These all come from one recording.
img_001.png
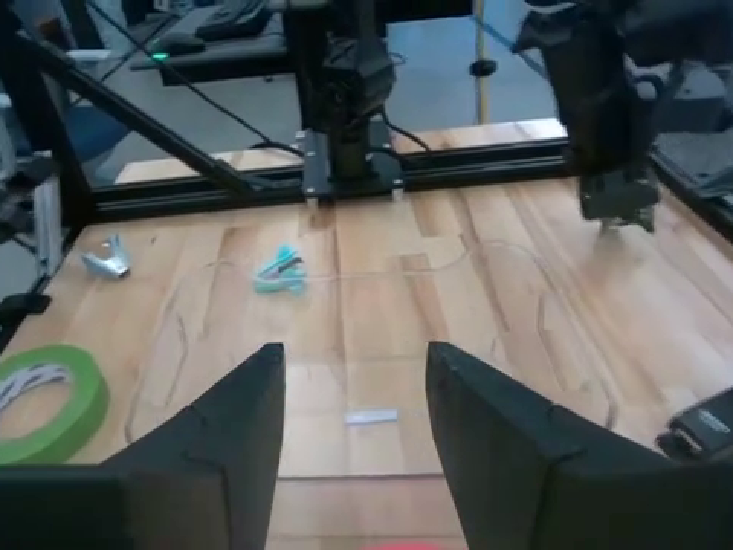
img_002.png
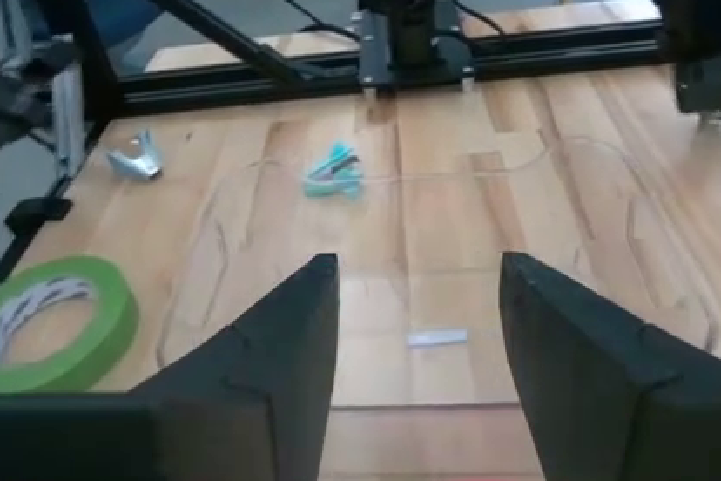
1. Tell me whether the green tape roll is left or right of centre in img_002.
left
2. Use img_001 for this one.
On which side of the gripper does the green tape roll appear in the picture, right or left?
left
